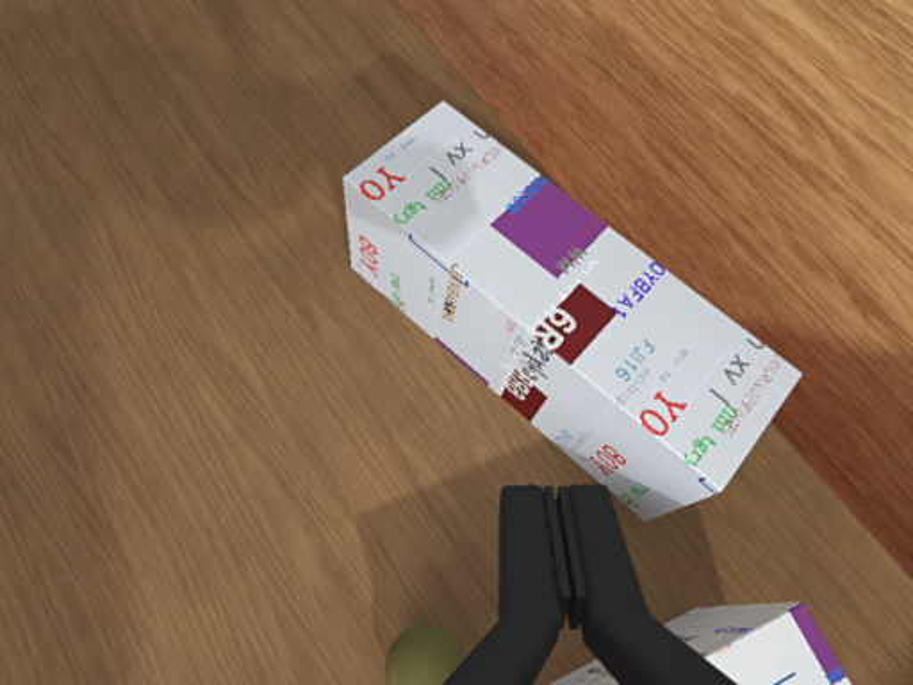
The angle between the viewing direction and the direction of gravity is 25 deg.
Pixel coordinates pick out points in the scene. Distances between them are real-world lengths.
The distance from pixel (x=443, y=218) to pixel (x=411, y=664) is 22.3 centimetres.
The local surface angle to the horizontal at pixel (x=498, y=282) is 0 deg.
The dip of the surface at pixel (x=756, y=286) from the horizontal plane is 90 deg.
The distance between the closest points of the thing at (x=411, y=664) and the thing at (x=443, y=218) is 12.4 centimetres.
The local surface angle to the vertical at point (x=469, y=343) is 0 deg.
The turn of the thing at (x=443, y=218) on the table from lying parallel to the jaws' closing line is 42 deg.
